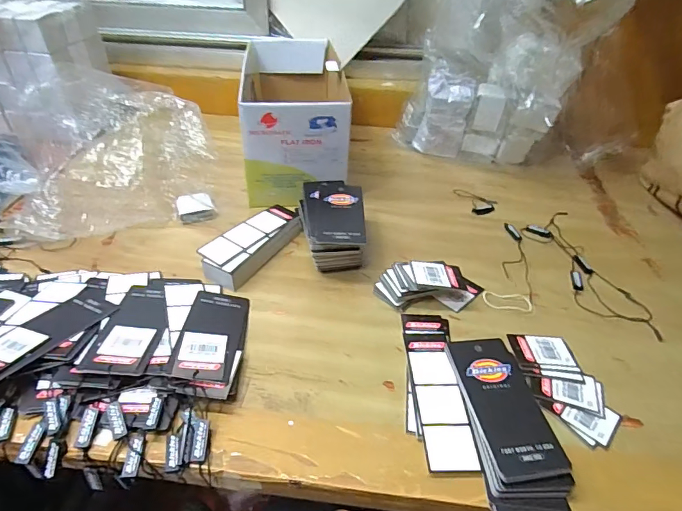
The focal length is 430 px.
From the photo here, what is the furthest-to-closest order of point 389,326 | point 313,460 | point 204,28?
point 204,28
point 389,326
point 313,460

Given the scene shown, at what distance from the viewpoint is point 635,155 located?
0.658m

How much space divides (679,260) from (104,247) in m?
0.644

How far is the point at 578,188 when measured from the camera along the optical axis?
615mm

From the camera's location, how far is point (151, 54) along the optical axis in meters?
0.804

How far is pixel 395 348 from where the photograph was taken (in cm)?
38.0

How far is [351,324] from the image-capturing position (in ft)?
1.332

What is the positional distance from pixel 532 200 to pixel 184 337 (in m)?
0.474

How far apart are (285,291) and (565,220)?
1.198 ft

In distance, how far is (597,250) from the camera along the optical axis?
0.502 metres

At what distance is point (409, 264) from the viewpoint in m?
0.432

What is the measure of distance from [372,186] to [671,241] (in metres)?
0.369

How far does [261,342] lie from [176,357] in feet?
0.244

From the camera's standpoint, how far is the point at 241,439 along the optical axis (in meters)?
0.312

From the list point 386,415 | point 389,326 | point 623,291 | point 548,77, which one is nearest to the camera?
point 386,415

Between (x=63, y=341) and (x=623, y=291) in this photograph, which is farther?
(x=623, y=291)

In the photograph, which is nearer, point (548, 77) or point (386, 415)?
point (386, 415)

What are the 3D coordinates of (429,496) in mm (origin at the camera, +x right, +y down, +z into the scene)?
(59, 160, 288)

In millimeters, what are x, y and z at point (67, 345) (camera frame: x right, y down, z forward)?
(-218, 72, 341)

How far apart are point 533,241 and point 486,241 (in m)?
0.055

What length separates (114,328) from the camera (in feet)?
1.178

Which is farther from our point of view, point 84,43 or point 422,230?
point 84,43

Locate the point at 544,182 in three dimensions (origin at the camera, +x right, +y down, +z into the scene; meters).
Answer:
(0.293, -0.105, 0.629)
